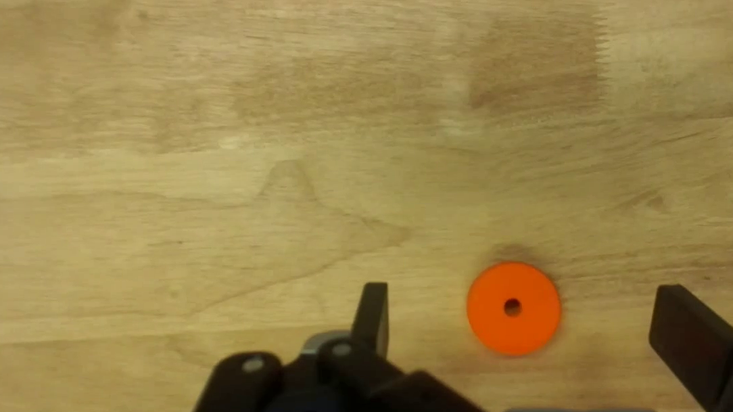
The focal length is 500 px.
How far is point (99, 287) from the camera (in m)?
0.216
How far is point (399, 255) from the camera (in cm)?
21.1
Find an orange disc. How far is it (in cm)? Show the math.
Location: (512, 327)
Edge pixels: (466, 311), (562, 305)
Apparent size = √((562 − 466)² + (311 − 305)²) = 96 px
Real size ≈ 3.9 cm
Depth = focal length × real size ÷ apparent size = 500 × 3.9 ÷ 96 = 20.3 cm
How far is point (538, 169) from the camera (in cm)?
21.0
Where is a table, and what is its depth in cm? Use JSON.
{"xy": [397, 166], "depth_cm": 21.3}
